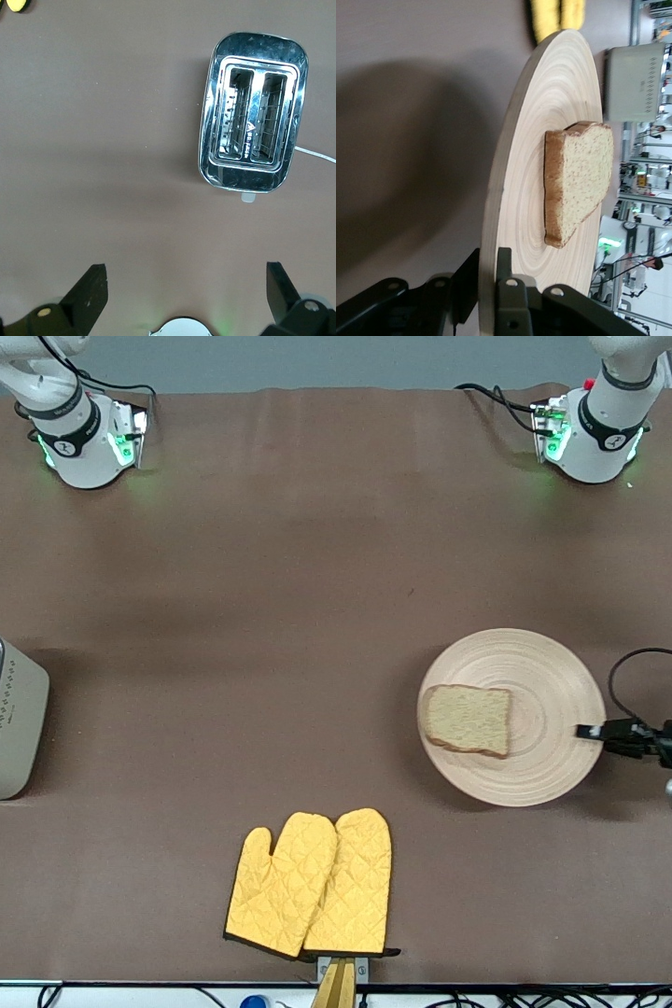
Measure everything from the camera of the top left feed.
My fingers need to get to the toaster at (x=253, y=141). Left or right, up or down, forward or back, by how much each? Answer in meters.
right: 0.091 meters; up: 0.073 meters; forward: 0.279 meters
